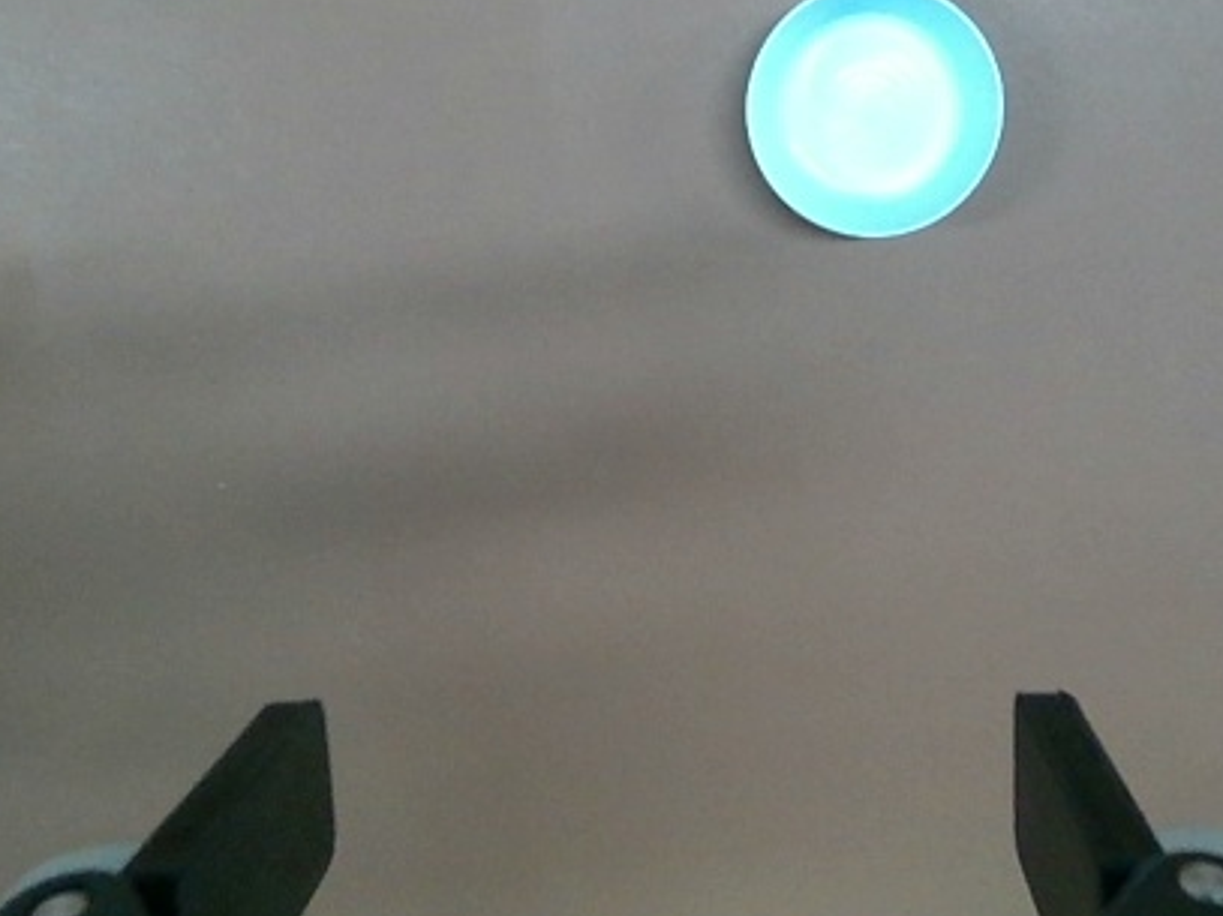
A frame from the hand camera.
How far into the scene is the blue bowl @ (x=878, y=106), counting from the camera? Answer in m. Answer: About 0.581 metres
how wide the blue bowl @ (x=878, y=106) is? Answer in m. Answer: About 0.126 metres
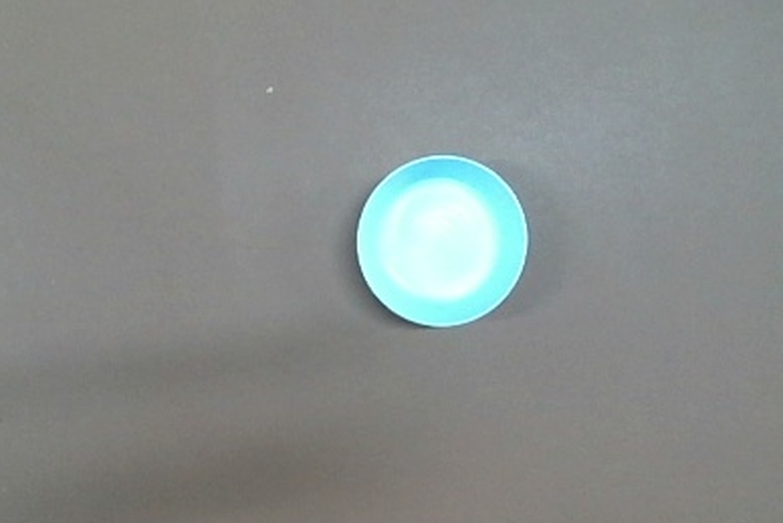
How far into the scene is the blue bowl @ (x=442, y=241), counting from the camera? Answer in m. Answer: About 0.589 metres
